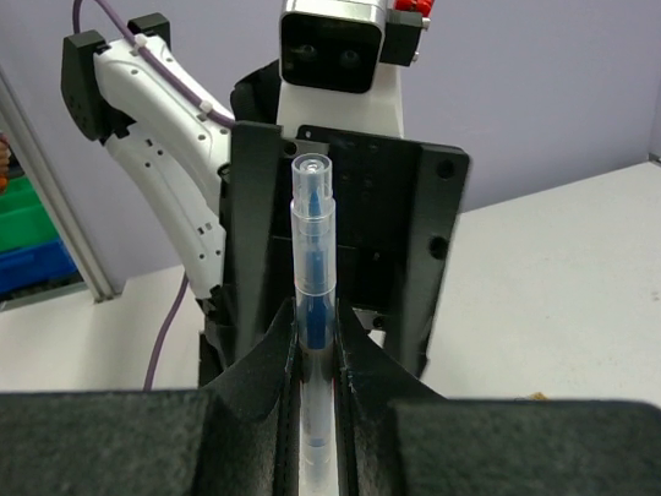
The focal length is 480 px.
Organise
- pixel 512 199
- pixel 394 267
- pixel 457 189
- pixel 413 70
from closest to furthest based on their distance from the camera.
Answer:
pixel 457 189, pixel 394 267, pixel 413 70, pixel 512 199

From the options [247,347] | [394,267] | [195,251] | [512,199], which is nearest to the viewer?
[247,347]

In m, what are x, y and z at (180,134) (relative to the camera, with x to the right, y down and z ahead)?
(-0.120, -0.091, 0.383)

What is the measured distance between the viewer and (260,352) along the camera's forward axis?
0.323 feet

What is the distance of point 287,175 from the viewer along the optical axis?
0.676 ft

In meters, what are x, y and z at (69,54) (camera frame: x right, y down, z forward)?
(-0.229, -0.169, 0.411)

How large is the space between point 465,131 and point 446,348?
406 millimetres

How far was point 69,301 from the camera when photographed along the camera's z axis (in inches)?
32.78

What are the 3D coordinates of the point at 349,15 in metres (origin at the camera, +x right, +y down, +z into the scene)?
(0.007, -0.089, 0.183)

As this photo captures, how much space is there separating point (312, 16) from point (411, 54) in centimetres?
4.3

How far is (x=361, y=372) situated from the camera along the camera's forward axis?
8.7cm

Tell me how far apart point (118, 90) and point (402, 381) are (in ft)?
1.363

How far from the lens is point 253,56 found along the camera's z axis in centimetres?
69.4

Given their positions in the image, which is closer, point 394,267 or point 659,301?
point 394,267

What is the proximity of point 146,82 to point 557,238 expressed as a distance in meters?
0.620

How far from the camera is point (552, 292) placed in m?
0.644

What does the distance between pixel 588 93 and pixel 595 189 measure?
168 millimetres

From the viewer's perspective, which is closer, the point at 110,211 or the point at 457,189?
the point at 457,189

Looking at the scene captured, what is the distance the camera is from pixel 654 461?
31 millimetres

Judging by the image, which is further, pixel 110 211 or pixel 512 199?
pixel 512 199

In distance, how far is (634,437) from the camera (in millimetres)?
32

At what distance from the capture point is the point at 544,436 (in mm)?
32

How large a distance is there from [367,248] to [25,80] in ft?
2.155
